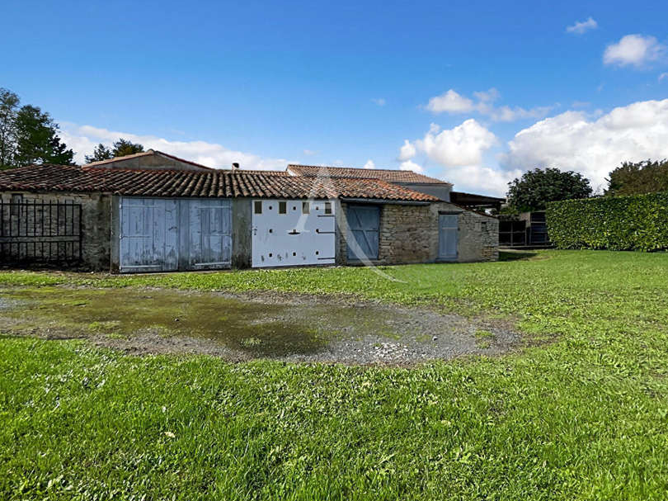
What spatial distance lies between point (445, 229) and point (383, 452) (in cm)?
1509

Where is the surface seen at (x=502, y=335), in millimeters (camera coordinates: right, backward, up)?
(2382, -5234, -1176)

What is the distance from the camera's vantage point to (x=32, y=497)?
212 centimetres

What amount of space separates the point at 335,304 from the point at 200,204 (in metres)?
7.96

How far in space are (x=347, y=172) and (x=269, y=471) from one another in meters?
25.2

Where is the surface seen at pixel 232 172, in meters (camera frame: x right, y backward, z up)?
(-4.81, -17.60, 3.74)

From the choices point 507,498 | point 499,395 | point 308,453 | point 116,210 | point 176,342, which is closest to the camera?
point 507,498

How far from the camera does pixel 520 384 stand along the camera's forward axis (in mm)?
3514

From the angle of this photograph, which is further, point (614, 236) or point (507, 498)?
point (614, 236)

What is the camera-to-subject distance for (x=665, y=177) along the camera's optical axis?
88.7 feet

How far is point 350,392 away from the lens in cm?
337

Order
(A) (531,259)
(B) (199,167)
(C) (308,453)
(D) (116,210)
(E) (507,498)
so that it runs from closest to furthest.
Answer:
(E) (507,498), (C) (308,453), (D) (116,210), (A) (531,259), (B) (199,167)

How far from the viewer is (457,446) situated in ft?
8.32

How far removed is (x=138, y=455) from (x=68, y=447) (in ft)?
1.52

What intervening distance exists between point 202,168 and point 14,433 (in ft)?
83.1

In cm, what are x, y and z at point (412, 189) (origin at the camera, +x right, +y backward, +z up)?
(553, -2541, 432)

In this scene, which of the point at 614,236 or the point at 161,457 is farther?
the point at 614,236

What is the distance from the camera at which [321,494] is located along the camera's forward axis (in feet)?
6.98

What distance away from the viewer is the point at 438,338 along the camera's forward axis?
5.11m

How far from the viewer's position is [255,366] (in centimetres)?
401

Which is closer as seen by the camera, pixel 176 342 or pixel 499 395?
pixel 499 395

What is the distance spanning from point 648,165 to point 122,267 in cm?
3812

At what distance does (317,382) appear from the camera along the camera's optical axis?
11.8 feet
